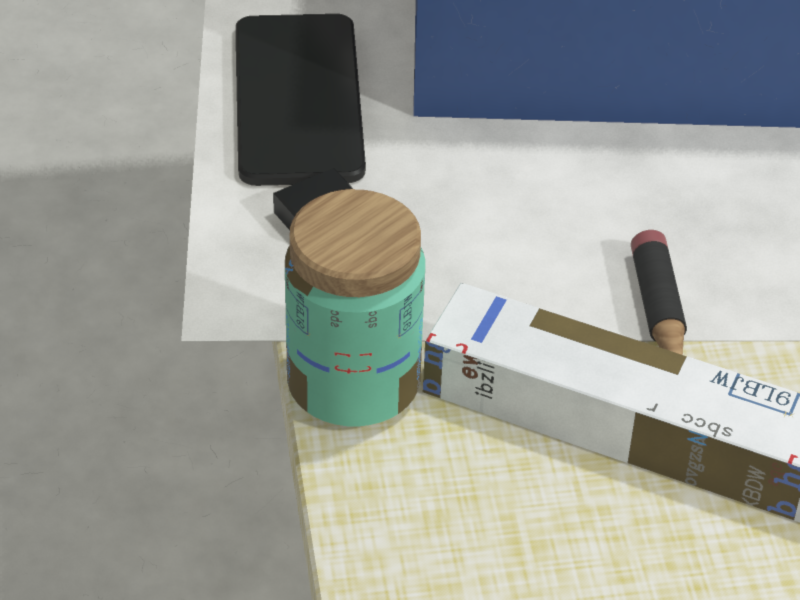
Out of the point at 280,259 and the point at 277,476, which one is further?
the point at 277,476

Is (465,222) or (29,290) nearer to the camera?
(465,222)

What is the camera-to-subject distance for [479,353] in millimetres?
971

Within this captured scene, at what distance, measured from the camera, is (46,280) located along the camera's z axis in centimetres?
192.5

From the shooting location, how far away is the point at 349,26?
3.916 feet

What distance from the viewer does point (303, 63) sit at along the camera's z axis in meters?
1.17

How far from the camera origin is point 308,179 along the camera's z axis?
3.563 ft

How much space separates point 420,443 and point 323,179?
0.18m

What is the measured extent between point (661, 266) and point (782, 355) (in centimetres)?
7.5

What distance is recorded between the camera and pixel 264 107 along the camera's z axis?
114.0cm

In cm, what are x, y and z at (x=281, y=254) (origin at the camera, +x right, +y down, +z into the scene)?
(-6.2, -2.4, 107.0)

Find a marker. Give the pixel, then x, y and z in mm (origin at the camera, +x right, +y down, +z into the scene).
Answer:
(659,290), at (130, -5, 1031)

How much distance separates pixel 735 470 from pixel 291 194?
0.926 ft

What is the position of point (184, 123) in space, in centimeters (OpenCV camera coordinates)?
(-21.9, -17.9, 208.9)

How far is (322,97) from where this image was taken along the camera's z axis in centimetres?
114.7

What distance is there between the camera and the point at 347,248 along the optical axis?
92.4cm

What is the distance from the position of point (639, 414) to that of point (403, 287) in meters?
0.12

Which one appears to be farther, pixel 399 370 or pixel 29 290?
pixel 29 290
